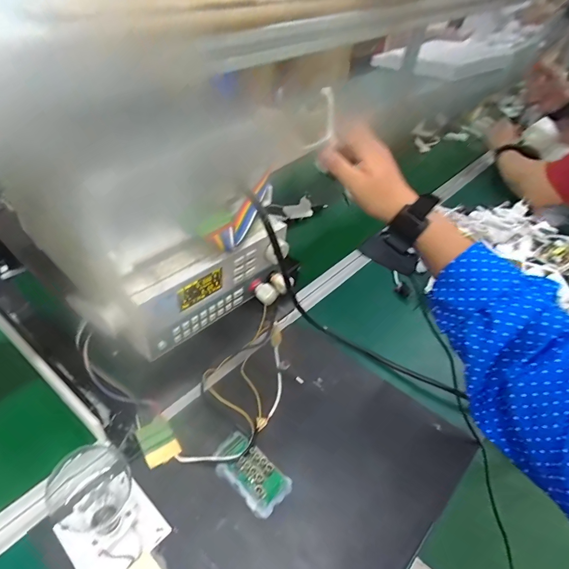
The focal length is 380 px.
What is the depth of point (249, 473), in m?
0.43
